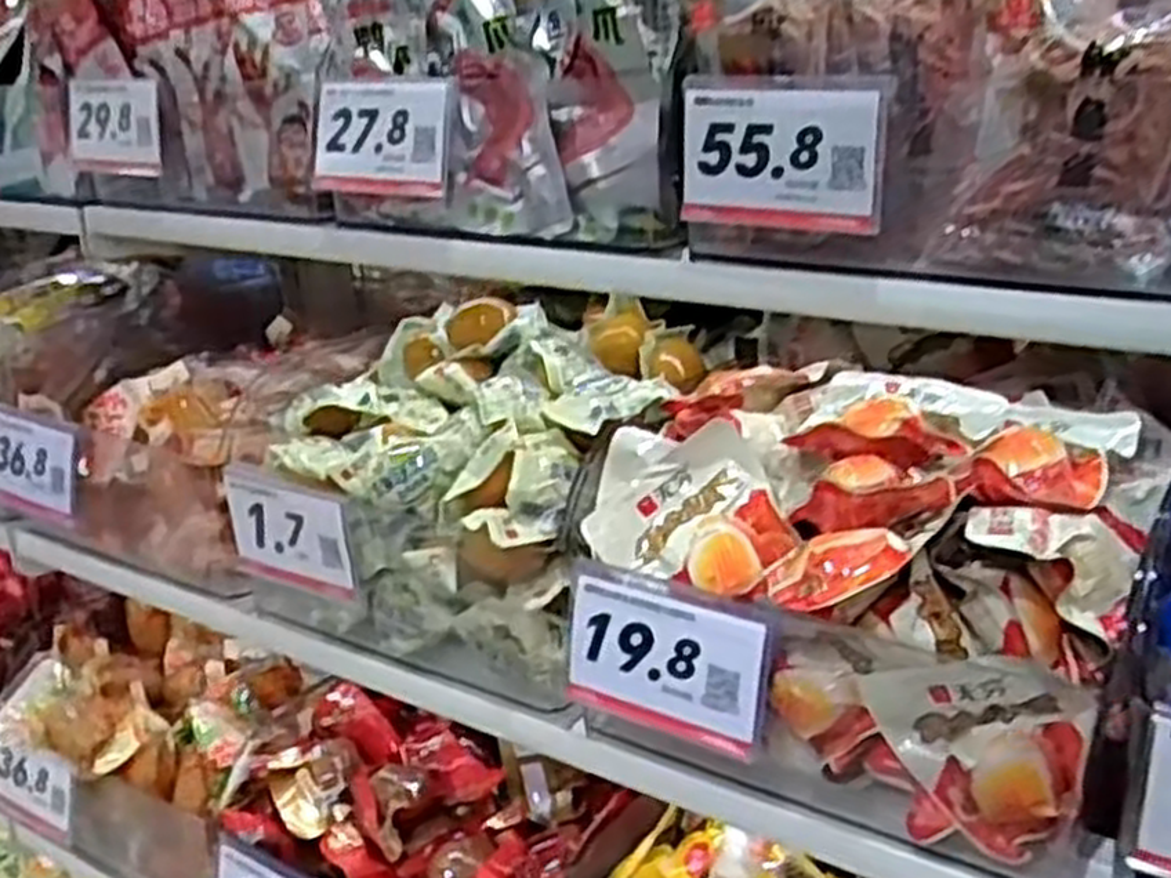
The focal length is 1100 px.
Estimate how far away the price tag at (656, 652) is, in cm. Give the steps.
Endpoints: (569, 626), (765, 694)
True size ≈ 9.4 cm
Size in pixels = sqrt((765 - 569)^2 + (694 - 626)^2) = 207 px
Depth = focal length * true size / size in pixels = 1100 * 9.4 / 207 = 50.0 cm
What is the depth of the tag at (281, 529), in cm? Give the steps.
Endpoints: (225, 468), (354, 589)
True size ≈ 10.1 cm
Size in pixels = sqrt((354 - 225)^2 + (589 - 468)^2) = 177 px
Depth = focal length * true size / size in pixels = 1100 * 10.1 / 177 = 62.8 cm
